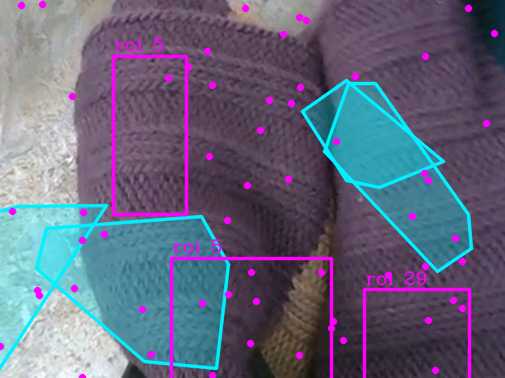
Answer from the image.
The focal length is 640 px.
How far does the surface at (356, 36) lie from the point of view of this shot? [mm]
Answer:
about 99 mm
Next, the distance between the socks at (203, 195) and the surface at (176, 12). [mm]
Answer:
about 29 mm
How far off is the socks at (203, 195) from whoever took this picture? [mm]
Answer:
about 88 mm
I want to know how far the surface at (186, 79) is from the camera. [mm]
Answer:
about 93 mm
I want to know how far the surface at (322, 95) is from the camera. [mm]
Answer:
about 105 mm
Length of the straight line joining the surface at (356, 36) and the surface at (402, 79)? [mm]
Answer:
about 10 mm
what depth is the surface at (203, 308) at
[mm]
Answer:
about 80 mm
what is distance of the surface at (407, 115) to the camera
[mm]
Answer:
about 93 mm
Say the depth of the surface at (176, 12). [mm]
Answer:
about 95 mm
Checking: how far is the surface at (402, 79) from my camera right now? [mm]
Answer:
about 94 mm
